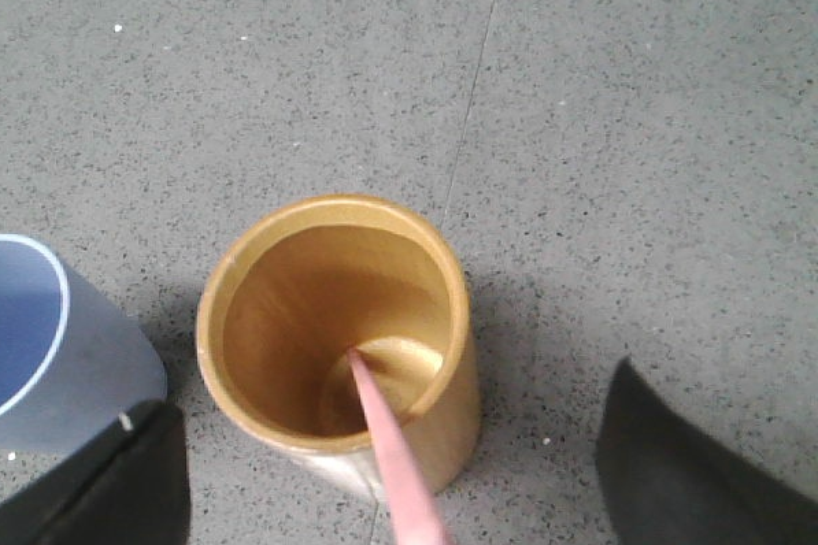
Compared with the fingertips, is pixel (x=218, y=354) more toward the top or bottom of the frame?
top
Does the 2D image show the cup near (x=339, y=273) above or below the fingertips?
above
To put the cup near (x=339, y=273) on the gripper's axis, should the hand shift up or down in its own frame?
down
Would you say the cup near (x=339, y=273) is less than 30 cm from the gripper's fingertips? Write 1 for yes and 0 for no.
1
